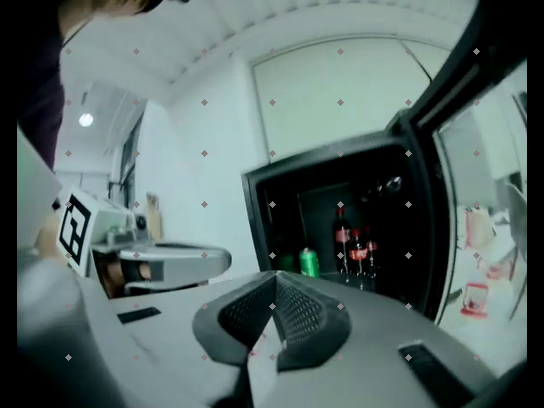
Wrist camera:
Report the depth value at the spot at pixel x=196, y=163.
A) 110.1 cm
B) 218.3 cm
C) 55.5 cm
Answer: A
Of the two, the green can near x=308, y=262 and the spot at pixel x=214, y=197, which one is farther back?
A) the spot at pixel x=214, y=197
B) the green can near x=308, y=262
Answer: A
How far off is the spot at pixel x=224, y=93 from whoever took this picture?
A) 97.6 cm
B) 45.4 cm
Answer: A
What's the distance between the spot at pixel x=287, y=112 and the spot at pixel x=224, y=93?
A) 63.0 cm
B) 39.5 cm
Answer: A
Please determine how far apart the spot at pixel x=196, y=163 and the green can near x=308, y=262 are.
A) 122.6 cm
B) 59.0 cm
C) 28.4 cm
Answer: A
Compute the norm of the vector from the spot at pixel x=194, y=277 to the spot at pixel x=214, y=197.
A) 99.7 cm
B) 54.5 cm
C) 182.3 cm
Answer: A
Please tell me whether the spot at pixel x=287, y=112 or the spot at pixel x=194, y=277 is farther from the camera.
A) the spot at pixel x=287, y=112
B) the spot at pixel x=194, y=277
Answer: A
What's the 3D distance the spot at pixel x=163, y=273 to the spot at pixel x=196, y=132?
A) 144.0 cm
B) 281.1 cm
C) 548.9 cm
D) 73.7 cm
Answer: A
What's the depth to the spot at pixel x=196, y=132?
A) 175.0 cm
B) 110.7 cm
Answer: B
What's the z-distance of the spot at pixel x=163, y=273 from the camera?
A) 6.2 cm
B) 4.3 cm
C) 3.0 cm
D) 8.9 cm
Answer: D
